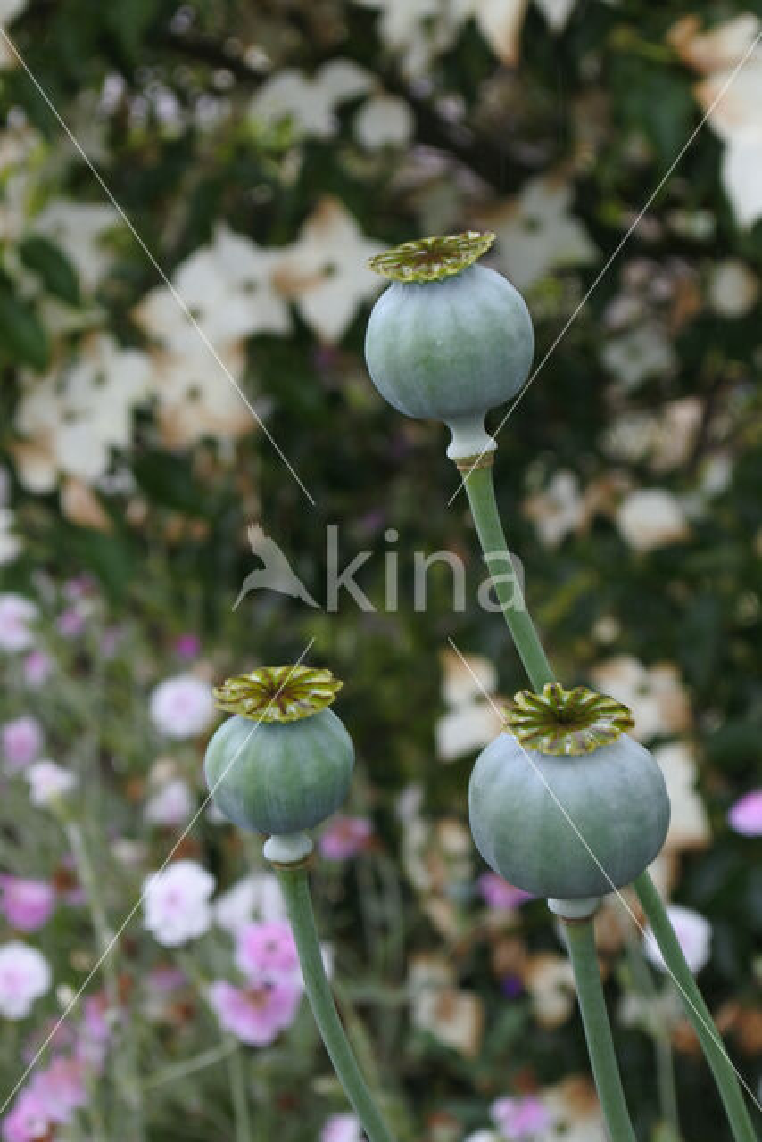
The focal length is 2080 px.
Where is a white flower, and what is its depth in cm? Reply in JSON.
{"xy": [79, 413], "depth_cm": 95.6}
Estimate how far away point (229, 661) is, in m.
1.247
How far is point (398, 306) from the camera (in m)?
0.397
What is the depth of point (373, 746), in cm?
124.5
